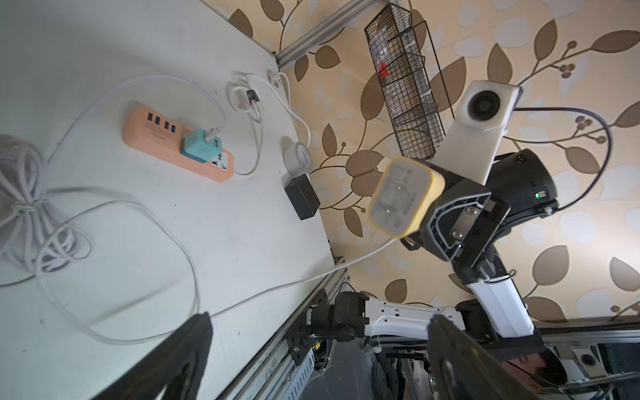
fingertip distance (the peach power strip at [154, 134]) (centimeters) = 33.6
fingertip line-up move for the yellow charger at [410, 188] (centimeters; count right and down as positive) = 6.1, -2.7
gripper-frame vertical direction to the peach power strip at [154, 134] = up
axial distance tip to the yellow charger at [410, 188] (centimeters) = 7.4
